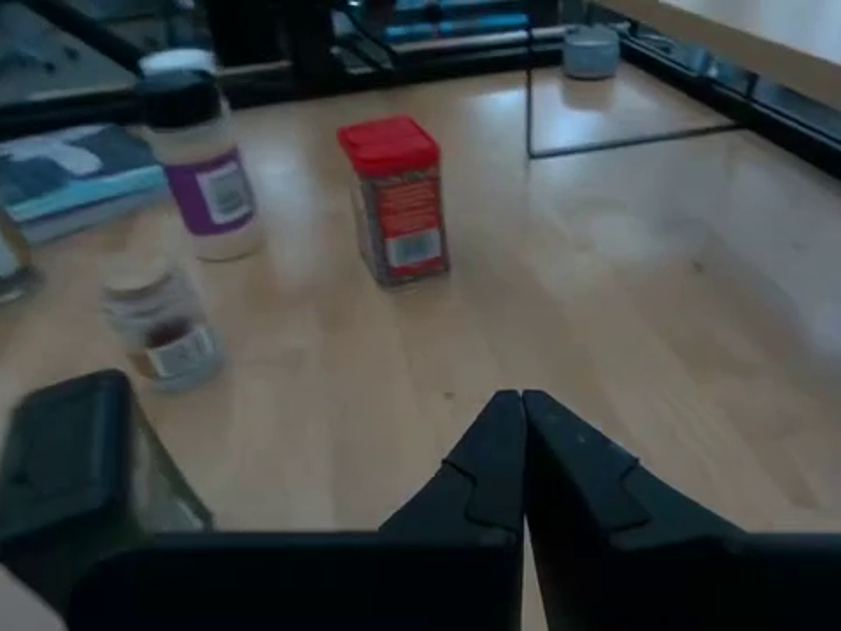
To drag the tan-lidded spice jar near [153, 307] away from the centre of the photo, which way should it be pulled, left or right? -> left
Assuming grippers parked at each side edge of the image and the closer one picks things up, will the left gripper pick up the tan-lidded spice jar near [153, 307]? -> yes
